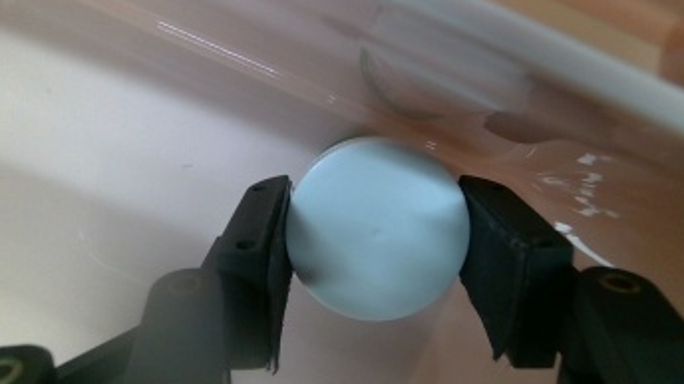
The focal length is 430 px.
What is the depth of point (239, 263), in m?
0.073
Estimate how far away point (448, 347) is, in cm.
17.0
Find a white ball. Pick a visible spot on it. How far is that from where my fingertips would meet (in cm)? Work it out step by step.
Where the fingertips would meet: pixel (369, 218), depth ≈ 11.2 cm
White ball: pixel (378, 225), depth ≈ 9.2 cm
Ahead = object depth − fingertip depth = 9.2 − 11.2 = -2.0 cm
Right of the fingertips ≈ 0.0 cm
Down from the fingertips ≈ 0.0 cm
Straight-line distance = √(ahead² + right² + down²) = √((-2.0)² + 0.0² + 0.0²) = 2.0 cm
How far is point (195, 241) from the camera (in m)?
0.161
